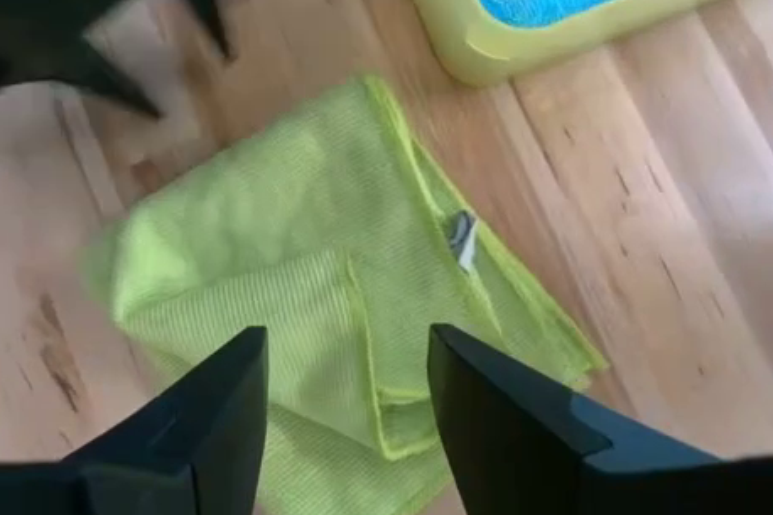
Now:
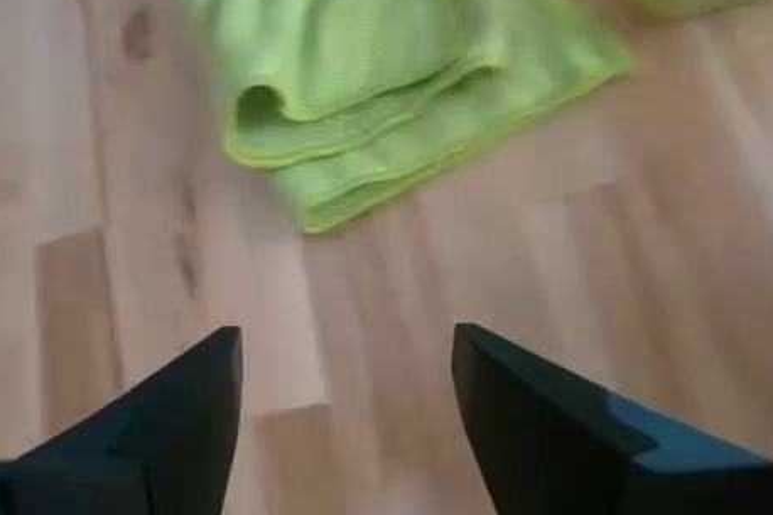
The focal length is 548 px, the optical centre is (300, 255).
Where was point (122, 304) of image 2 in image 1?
out of view
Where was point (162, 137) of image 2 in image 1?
out of view
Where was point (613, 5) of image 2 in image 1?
[431, 71]
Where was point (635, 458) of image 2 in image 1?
on the gripper
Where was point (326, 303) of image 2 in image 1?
hidden
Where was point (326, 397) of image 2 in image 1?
hidden
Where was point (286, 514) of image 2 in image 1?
out of view
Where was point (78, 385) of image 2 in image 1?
out of view
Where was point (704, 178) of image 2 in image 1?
[518, 231]
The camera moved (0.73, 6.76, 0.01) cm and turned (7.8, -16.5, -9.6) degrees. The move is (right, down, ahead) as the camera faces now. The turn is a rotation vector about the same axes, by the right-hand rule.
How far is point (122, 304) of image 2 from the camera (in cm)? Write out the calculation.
Same point in image 1: out of view, so can't triangulate
Depth ≈ 24.6 cm
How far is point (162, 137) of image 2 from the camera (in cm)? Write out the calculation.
Same point in image 1: out of view, so can't triangulate
Depth ≈ 26.2 cm
